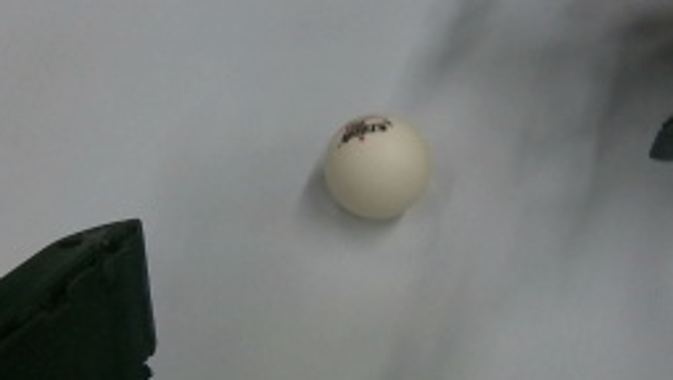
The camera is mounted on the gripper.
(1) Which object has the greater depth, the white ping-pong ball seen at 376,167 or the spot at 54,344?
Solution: The white ping-pong ball seen at 376,167
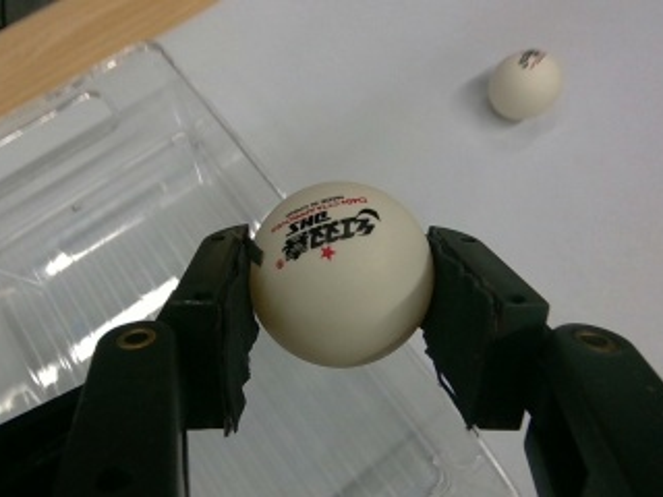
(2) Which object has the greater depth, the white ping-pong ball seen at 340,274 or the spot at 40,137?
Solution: The spot at 40,137
